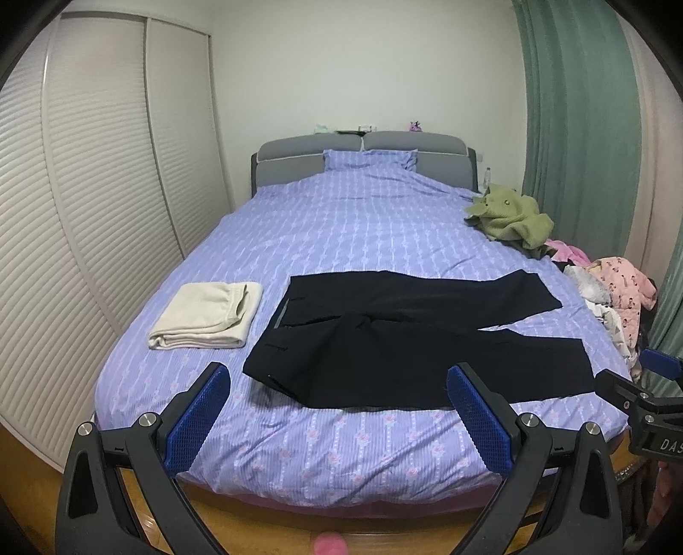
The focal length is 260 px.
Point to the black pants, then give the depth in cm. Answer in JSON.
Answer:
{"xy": [410, 337], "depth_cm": 58.5}

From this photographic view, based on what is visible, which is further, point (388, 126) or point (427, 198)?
point (388, 126)

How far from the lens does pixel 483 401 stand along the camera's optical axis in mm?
83

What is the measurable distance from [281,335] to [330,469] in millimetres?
305

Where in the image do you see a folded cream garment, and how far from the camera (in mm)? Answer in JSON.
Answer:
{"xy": [208, 313], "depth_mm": 675}

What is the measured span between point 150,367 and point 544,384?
3.365 feet

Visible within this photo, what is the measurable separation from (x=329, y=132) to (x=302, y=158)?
1.171 feet

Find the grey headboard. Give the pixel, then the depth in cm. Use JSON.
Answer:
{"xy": [308, 161], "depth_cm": 186.3}

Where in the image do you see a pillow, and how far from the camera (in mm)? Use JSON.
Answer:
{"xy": [369, 159], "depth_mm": 1761}

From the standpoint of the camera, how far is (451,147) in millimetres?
1749

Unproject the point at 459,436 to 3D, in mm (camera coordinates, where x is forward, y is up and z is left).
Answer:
(410, -283, -236)

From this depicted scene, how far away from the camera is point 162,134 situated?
1269mm

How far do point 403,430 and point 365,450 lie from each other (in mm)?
82

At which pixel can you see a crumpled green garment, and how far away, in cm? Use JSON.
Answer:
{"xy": [507, 217], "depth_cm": 96.6}

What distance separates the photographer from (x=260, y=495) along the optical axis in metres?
0.42

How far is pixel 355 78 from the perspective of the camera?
167.2 cm

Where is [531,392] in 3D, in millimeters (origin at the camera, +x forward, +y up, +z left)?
(442, -232, -440)

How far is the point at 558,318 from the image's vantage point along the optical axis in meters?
0.60

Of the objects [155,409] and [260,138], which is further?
[260,138]

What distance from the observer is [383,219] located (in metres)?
1.20

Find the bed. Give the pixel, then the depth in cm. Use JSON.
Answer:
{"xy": [341, 221], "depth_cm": 119.5}

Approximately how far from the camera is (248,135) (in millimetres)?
2001
